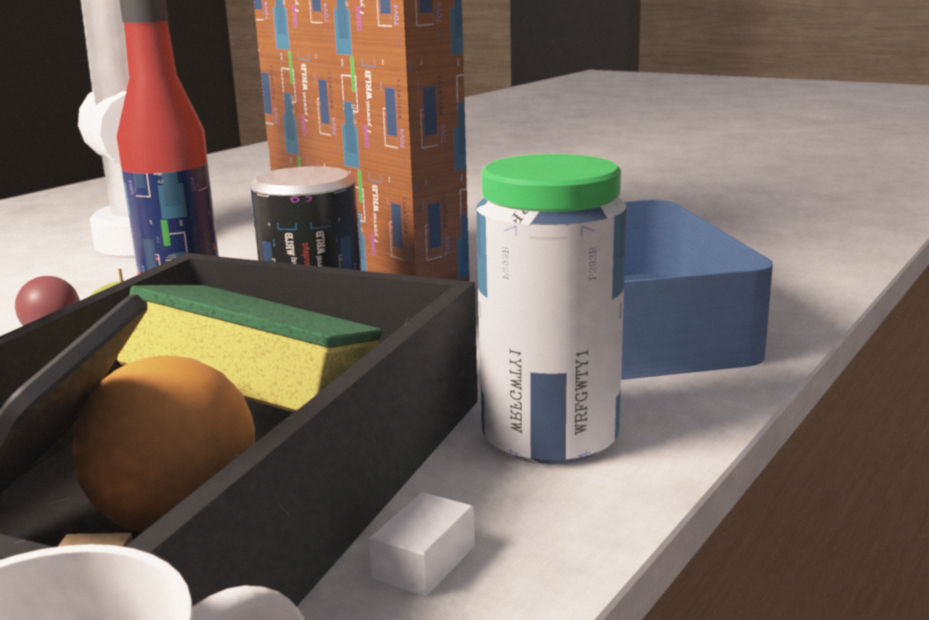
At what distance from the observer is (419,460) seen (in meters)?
0.501

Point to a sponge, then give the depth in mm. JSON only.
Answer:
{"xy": [249, 340], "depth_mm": 465}

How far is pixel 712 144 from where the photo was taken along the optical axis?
51.99 inches

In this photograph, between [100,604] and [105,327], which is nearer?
[100,604]

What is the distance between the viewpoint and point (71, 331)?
52.2 centimetres

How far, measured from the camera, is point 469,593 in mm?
404

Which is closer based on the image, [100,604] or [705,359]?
[100,604]

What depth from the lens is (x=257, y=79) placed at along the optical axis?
479.6cm

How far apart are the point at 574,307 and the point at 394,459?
115mm

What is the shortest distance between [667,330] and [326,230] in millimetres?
219

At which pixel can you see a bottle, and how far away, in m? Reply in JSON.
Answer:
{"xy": [161, 147], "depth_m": 0.660}

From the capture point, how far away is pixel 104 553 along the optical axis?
26.5 cm

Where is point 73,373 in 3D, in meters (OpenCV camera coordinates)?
(-0.138, 0.022, 0.340)

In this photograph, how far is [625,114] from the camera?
1.591m

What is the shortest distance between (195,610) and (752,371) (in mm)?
433

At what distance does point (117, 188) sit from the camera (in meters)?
0.878

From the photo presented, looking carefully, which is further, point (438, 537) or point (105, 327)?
point (438, 537)

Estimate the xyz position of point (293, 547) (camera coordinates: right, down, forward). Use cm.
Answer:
(-6.9, 9.6, 38.9)

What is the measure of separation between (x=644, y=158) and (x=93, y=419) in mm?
953
